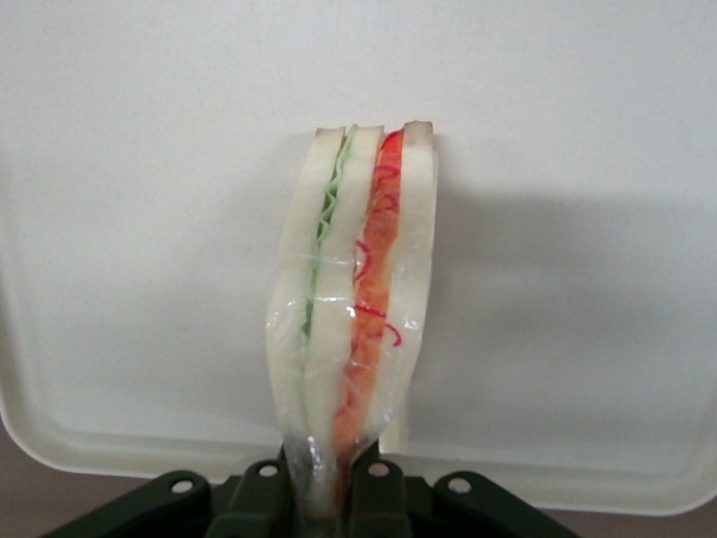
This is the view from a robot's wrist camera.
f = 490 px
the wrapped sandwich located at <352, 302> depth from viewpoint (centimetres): 14.0
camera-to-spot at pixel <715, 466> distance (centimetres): 24.4
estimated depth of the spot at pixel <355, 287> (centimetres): 14.3
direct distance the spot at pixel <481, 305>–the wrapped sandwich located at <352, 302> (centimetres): 10.6
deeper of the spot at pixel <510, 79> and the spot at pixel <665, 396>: spot at pixel <665, 396>
